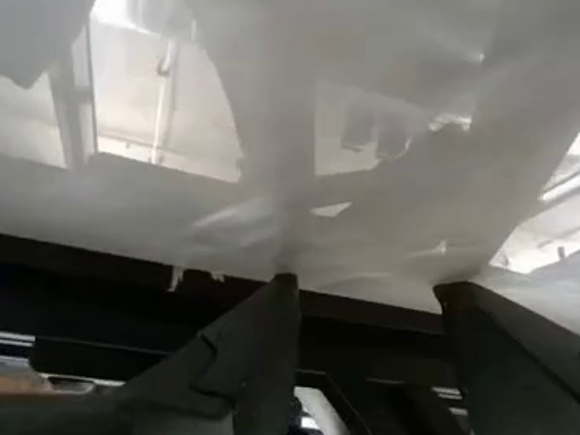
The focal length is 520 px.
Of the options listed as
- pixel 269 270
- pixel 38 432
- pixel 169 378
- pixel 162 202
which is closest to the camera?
pixel 38 432

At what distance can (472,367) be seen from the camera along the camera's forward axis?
0.298 feet

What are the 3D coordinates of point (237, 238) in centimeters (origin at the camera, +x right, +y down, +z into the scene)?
(-0.9, 0.4, 9.4)

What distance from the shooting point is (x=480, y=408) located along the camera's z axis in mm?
88

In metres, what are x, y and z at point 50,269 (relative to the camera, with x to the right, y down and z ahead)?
(-0.046, 0.010, 0.103)

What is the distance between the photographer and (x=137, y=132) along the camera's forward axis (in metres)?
0.065

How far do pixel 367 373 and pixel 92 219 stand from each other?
6.9cm

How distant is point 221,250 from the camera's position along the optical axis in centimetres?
10.0

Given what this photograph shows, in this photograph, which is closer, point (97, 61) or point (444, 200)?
point (97, 61)

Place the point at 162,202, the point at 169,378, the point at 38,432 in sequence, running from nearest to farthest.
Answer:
the point at 38,432 < the point at 169,378 < the point at 162,202

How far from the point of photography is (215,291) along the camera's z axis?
0.112 metres

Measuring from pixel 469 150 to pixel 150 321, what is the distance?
0.075 metres

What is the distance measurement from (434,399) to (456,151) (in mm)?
81

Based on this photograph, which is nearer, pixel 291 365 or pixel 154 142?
pixel 154 142

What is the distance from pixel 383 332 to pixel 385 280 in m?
0.023

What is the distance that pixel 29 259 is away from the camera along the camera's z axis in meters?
0.101

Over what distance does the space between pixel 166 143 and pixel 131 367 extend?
0.195ft

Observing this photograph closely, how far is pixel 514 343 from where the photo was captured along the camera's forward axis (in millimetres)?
73

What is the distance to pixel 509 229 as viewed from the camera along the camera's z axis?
8.1 cm

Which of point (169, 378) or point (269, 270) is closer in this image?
point (169, 378)

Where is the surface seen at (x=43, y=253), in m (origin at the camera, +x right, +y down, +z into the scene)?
(-0.048, 0.007, 0.103)

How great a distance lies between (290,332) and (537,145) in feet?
0.154

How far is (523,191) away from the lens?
0.070 m
